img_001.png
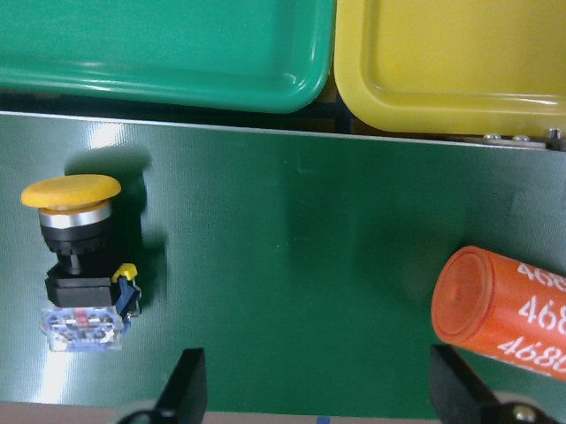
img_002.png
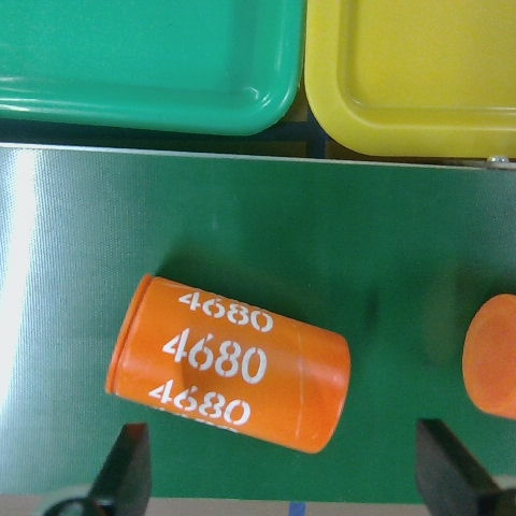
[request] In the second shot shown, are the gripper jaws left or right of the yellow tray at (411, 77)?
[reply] left
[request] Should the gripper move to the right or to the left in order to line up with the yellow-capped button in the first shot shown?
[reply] left
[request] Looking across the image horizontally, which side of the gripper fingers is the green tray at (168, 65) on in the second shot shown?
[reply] left
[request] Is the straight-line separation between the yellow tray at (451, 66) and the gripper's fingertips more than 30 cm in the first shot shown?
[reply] No.
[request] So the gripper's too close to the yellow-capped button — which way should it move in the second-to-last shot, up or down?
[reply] down
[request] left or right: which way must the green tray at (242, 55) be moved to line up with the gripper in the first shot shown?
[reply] right
